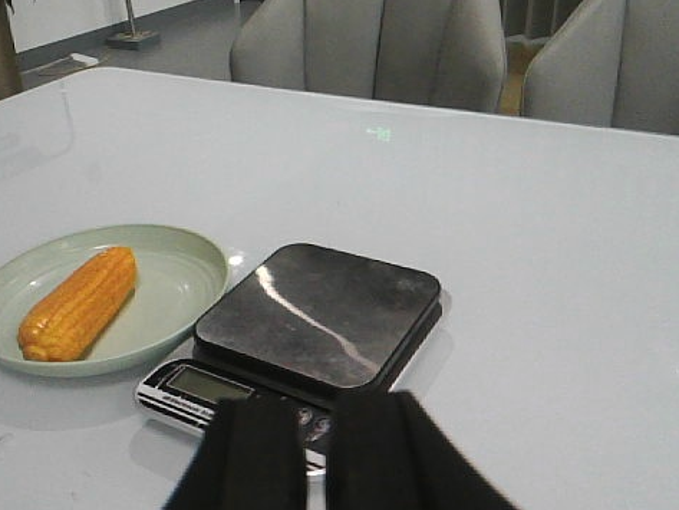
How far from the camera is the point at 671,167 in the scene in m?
0.761

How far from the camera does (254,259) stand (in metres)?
0.621

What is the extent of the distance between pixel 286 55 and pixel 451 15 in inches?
11.67

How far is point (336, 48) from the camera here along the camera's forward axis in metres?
1.272

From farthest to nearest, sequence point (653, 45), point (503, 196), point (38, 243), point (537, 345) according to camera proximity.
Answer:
point (653, 45), point (503, 196), point (38, 243), point (537, 345)

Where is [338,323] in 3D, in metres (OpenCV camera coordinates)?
(-0.001, 0.046, 0.469)

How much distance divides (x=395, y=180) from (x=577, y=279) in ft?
0.788

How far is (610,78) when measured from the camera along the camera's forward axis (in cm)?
108.6

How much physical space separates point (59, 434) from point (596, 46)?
3.078ft

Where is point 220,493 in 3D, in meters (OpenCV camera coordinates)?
(-0.015, 0.030, 0.089)

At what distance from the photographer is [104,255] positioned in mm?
550

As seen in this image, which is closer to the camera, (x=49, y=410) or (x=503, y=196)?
(x=49, y=410)

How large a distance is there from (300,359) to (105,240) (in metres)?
0.267

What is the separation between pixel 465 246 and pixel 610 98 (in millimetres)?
593

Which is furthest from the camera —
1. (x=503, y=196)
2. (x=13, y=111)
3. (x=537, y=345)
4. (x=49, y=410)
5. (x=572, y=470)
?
(x=13, y=111)

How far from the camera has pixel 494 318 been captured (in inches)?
21.13

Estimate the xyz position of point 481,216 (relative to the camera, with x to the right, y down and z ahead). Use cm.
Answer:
(13.4, -3.7, 68.1)

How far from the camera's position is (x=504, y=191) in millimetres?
725

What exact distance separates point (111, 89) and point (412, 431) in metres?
1.079

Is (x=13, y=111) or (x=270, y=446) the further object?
(x=13, y=111)

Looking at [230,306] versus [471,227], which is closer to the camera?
[230,306]

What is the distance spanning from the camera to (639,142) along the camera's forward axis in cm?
82.1

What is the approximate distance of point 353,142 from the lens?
855 mm
